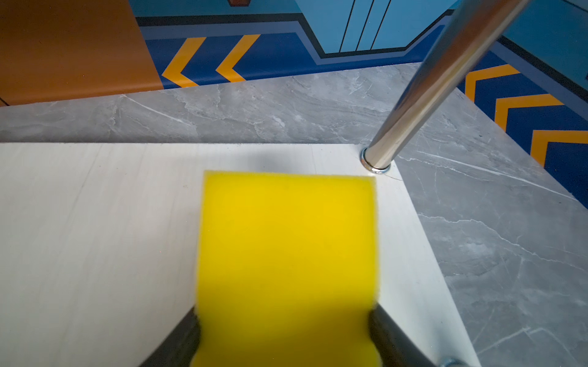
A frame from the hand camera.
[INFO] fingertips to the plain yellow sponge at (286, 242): 3 cm
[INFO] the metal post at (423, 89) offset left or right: 9 cm right
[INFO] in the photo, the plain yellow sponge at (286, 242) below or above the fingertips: above
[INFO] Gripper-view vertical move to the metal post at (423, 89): up
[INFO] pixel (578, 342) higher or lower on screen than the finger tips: lower
